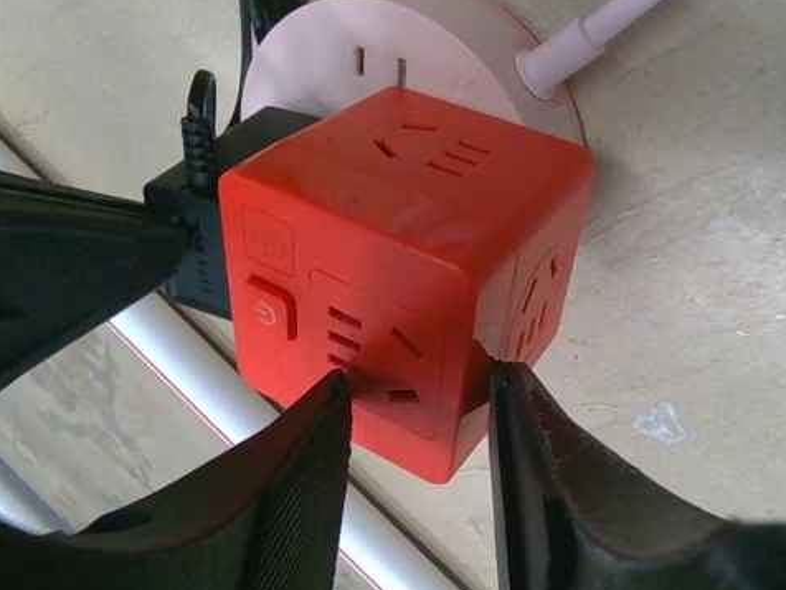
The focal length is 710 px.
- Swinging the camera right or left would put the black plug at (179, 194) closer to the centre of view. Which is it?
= left
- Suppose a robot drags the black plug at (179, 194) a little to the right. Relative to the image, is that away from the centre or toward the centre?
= toward the centre
